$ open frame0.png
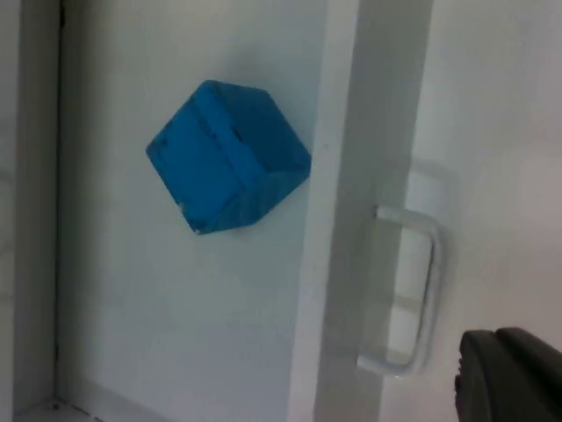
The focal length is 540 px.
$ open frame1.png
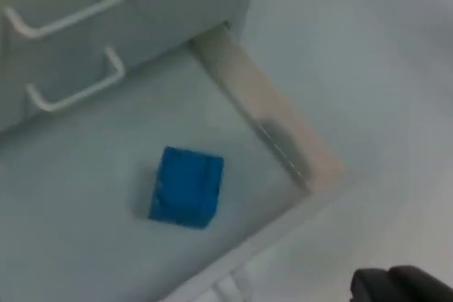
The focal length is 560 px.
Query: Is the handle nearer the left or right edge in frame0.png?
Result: Right
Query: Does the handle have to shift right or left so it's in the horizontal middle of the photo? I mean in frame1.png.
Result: Right
